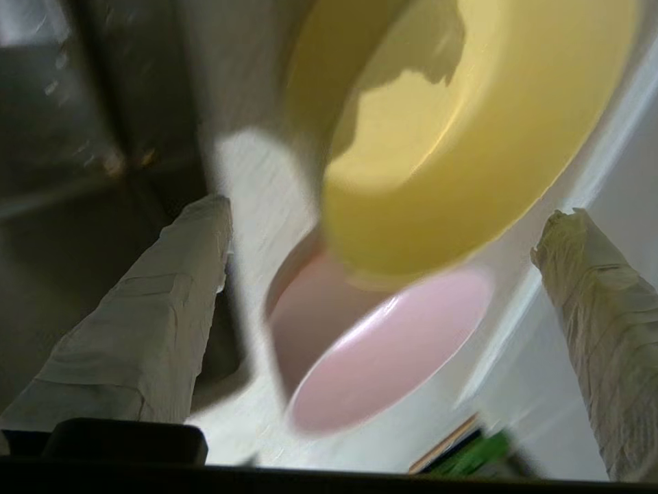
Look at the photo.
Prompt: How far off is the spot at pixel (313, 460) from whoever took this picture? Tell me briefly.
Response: 15.8 inches.

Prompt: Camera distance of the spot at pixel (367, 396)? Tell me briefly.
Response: 10.6 inches, roughly.

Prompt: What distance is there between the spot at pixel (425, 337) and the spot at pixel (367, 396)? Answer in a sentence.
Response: I'd say 2.1 inches.

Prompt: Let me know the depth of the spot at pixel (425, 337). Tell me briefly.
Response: 11.2 inches or so.

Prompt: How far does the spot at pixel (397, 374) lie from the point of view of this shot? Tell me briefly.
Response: Somewhere near 11.0 inches.

